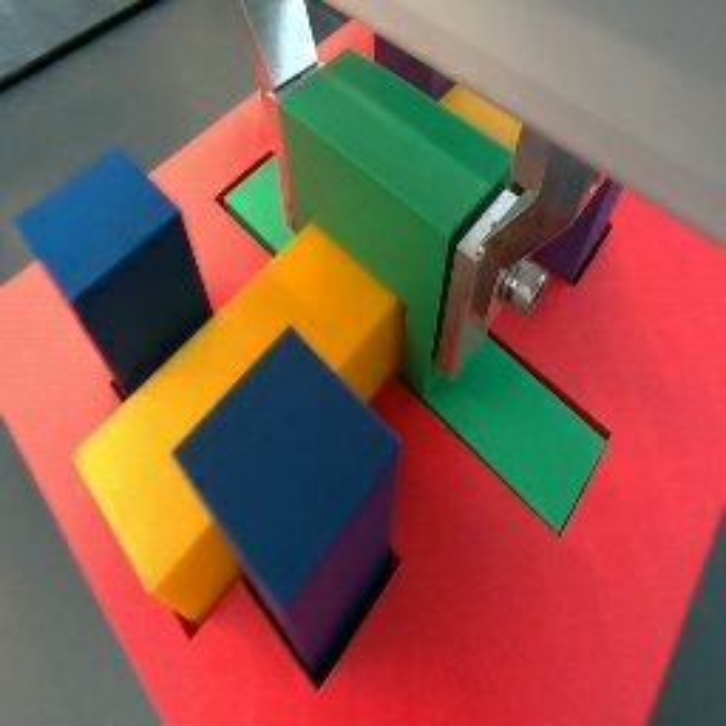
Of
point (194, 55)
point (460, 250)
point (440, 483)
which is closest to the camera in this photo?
point (460, 250)

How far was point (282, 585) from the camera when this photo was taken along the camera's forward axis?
0.223 ft

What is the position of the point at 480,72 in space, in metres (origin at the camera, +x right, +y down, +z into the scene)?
(0.022, -0.037, 0.075)

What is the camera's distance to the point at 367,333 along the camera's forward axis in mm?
123

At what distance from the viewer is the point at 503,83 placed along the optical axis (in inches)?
2.87

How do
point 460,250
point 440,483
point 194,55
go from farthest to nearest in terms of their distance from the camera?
point 194,55, point 440,483, point 460,250

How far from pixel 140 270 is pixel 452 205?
75 millimetres

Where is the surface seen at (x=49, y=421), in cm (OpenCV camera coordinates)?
(-10.1, 1.5, 14.5)

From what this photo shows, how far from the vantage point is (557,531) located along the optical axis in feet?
0.42

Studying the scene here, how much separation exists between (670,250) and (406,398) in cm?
11.7

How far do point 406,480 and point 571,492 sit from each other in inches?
1.95

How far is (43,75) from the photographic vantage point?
329mm

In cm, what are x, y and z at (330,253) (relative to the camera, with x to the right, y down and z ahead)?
(-0.8, -2.5, 13.6)

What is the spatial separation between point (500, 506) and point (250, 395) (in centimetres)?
8.3

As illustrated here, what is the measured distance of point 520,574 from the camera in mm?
122

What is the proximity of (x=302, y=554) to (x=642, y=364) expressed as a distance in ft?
0.44

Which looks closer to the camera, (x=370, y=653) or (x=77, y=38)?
(x=370, y=653)

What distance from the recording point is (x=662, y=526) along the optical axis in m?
0.13

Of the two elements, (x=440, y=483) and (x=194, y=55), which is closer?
(x=440, y=483)

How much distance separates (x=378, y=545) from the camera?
0.331 feet

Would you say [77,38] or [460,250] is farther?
[77,38]

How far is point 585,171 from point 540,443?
7.5 centimetres

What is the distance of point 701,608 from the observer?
16.7cm
